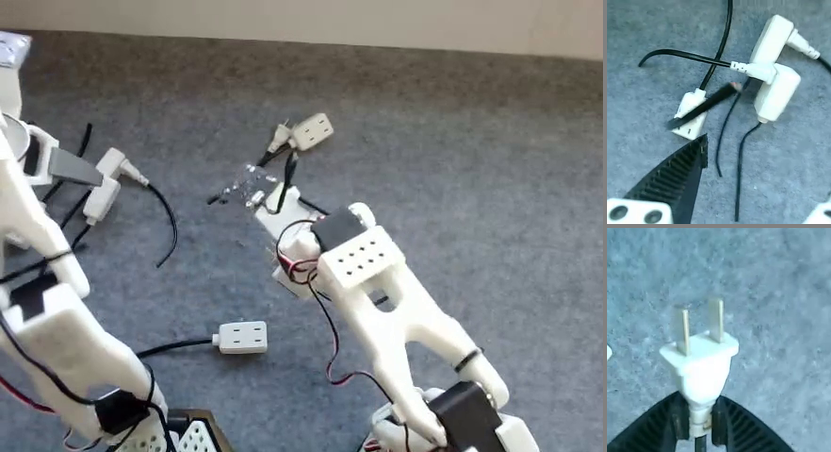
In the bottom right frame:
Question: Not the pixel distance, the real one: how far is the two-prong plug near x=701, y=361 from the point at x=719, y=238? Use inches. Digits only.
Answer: 3.3

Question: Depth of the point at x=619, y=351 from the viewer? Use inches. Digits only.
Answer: 7.0

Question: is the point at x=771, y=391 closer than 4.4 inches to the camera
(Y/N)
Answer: N

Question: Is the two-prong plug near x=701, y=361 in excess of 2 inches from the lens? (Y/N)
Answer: Y

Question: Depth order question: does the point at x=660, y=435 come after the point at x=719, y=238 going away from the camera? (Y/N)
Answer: N

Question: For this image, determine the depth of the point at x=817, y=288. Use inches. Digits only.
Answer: 7.1

